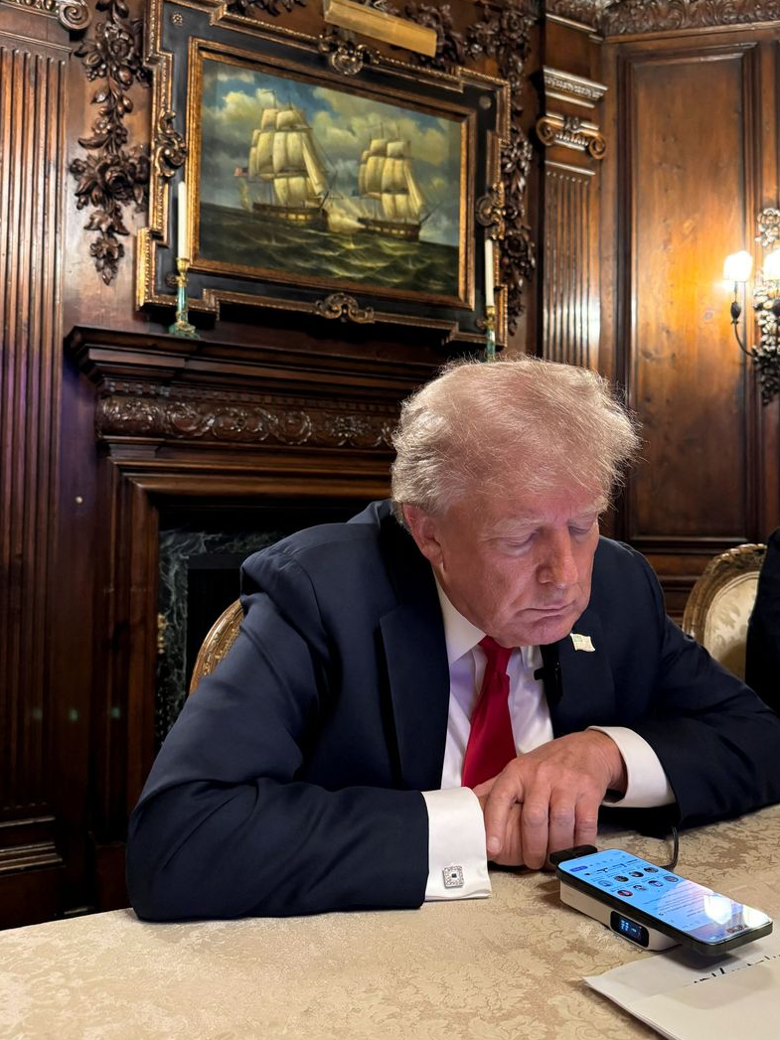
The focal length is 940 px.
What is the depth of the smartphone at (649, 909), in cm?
96.8
